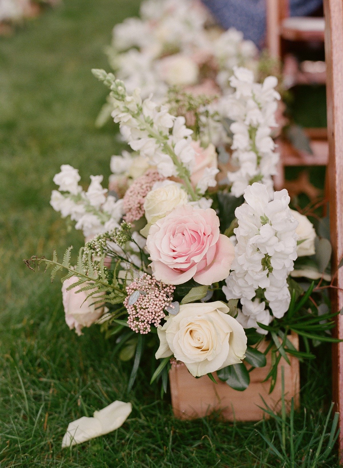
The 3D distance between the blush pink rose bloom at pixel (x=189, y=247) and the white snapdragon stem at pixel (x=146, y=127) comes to 16.0 cm.
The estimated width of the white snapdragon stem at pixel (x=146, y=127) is 5.4 cm.
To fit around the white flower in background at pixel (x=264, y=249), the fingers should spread 6.1 cm.
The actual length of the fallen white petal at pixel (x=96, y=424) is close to 9.1 cm.
